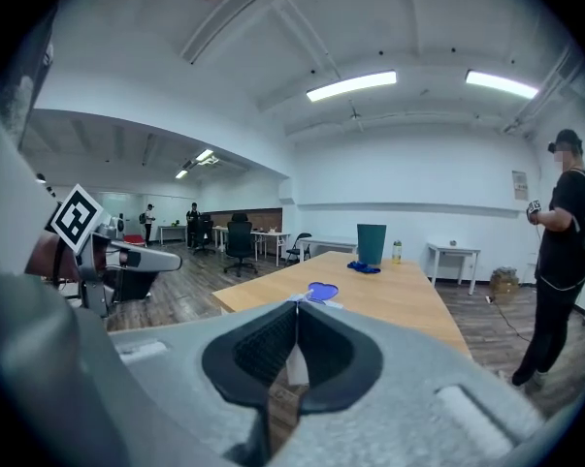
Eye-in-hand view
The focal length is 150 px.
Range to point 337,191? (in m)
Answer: Its depth is about 2.937 m.
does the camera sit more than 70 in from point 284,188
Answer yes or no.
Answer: Yes.
